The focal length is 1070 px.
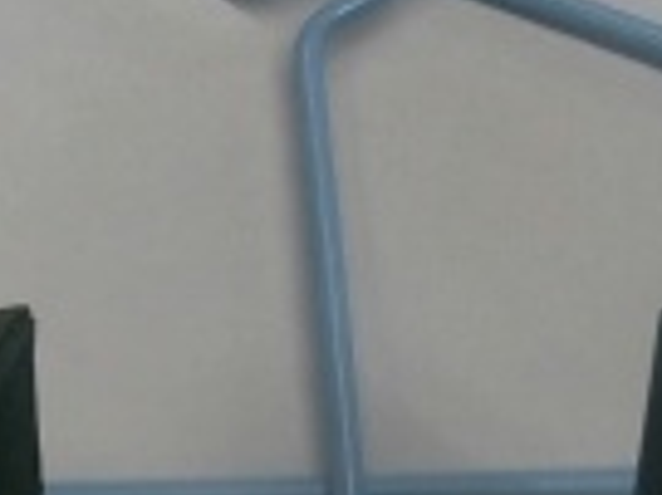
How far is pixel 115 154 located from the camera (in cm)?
15.7

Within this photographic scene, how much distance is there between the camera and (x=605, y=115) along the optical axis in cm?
16.5

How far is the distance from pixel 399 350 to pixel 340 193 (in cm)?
2.5

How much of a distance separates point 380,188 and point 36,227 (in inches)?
1.98

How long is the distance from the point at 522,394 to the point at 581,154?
38 millimetres

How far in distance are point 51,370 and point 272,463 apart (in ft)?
0.11

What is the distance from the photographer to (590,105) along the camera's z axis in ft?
0.54

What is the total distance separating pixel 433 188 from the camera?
0.523 ft

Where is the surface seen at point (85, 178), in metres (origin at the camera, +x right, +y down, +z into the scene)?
(-0.036, -0.010, 0.155)

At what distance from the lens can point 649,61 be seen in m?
0.17

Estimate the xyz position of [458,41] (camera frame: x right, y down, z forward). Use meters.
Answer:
(0.019, -0.031, 0.167)

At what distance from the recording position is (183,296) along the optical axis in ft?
0.50

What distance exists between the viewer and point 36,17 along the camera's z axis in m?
0.16

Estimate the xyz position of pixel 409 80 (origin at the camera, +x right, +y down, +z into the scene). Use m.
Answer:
(0.011, -0.025, 0.164)

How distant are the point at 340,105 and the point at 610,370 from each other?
0.06 m

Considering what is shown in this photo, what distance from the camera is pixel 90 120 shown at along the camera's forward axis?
0.519ft

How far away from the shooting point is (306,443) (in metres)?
0.15
